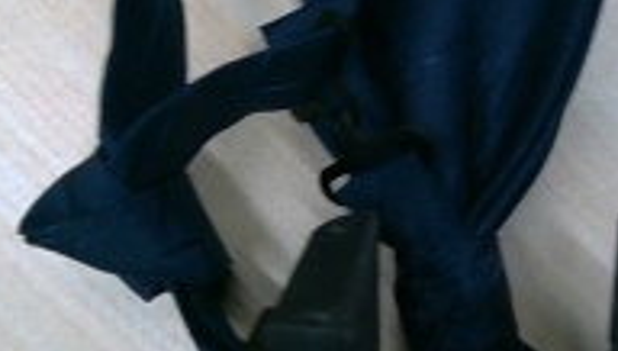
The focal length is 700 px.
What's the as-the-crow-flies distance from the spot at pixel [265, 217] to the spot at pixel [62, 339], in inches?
1.6 inches
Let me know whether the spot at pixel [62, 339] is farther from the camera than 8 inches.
No
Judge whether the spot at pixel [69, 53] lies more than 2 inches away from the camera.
Yes
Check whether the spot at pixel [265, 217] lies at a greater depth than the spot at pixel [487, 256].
Yes
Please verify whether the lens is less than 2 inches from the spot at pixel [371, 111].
No
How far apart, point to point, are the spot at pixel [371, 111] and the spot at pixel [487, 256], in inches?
1.0 inches
